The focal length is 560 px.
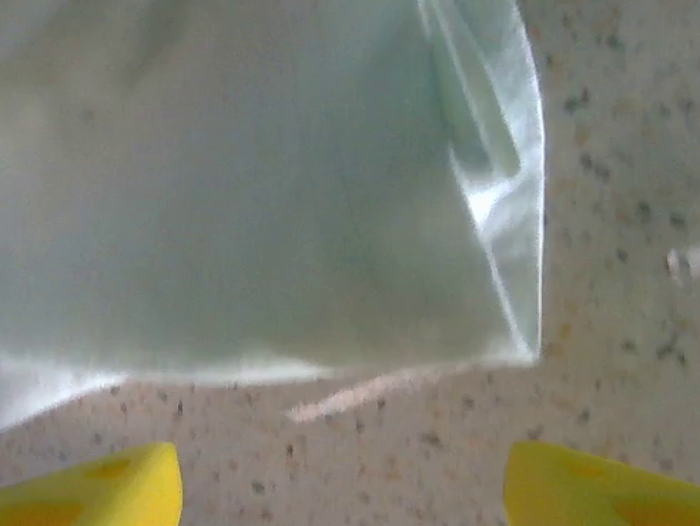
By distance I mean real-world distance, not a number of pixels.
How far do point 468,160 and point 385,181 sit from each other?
1.4 centimetres

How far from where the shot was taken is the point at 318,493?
0.137 meters

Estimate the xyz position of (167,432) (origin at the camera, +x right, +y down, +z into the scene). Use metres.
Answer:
(-0.047, 0.044, 0.142)

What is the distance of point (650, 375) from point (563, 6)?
0.065 m

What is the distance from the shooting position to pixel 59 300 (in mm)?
116

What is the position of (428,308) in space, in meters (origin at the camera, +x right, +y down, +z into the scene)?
(0.014, 0.008, 0.098)

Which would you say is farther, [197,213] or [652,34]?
[197,213]

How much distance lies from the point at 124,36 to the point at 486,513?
12.3 cm

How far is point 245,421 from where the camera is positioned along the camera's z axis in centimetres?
13.2

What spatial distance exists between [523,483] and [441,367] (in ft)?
0.097

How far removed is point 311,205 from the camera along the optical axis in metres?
0.098

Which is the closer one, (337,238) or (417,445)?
(337,238)

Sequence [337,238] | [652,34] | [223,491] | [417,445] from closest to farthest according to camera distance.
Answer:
[652,34] < [337,238] < [417,445] < [223,491]

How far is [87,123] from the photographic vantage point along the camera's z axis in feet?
0.346

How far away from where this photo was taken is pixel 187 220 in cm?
10.7

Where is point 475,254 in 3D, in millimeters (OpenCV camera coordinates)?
(21, -1, 93)

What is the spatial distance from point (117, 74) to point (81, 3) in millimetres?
13

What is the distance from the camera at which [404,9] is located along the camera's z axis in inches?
3.27

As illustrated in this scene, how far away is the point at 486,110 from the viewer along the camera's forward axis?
0.086m

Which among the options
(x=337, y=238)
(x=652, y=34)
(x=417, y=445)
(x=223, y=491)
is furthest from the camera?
(x=223, y=491)

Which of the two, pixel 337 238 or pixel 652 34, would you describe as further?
pixel 337 238

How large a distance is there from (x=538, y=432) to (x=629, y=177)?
5.4 centimetres

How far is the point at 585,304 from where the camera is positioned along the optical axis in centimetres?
9.7
